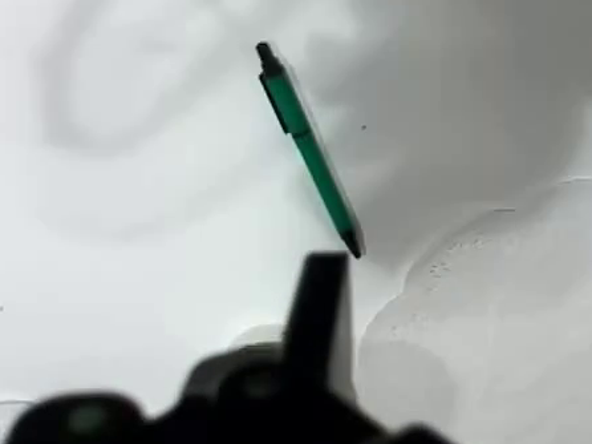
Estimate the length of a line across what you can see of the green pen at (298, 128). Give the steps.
Physical size: about 14.2 cm
Endpoints: (259, 42), (358, 257)
Apparent size = sqrt((358 - 259)^2 + (257 - 42)^2) = 237 px
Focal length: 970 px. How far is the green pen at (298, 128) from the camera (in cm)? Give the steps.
Depth = focal length * physical size / apparent size = 970 * 14.2 / 237 = 58.1 cm
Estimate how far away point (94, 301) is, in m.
0.578
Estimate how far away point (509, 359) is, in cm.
63.3
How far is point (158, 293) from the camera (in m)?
0.581
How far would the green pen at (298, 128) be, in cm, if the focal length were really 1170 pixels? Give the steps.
Depth = focal length * physical size / apparent size = 1170 * 14.2 / 237 = 70.1 cm
